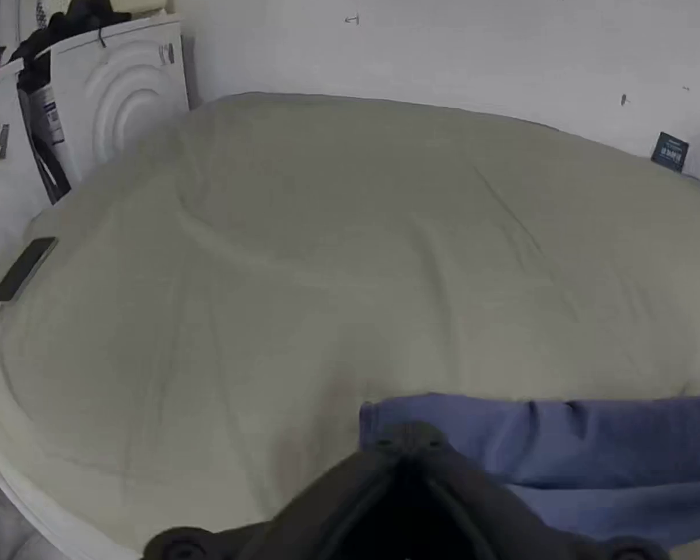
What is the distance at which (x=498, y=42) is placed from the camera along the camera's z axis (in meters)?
0.797

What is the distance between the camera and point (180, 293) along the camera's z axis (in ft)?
1.026

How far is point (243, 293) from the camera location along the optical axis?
31.0 centimetres

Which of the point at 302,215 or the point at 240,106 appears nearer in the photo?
the point at 302,215

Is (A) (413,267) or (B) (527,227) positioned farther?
(B) (527,227)

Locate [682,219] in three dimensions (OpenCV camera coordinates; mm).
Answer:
(733, -148, 458)

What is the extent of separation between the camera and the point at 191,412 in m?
0.225

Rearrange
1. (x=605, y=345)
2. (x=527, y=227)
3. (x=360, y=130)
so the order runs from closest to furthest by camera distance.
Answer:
(x=605, y=345) → (x=527, y=227) → (x=360, y=130)

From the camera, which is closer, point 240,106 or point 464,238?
point 464,238

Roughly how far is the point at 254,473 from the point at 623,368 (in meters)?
0.331

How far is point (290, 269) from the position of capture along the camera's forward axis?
33.1 cm

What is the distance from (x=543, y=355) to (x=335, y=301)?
19.5 centimetres

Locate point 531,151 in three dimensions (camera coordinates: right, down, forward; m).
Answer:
(0.415, -0.312, 0.648)

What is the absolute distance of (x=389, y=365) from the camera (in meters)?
0.250

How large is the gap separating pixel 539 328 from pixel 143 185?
0.639 m

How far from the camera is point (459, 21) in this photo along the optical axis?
0.789 meters

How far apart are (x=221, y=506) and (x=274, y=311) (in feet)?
0.552

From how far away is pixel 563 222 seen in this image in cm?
40.3

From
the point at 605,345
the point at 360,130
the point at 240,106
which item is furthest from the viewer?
the point at 240,106

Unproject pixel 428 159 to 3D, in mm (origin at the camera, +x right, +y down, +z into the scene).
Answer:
(134, -219, 550)

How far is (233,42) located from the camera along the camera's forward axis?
97.1cm

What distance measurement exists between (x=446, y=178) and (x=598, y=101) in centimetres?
90.6

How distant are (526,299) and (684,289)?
297 millimetres
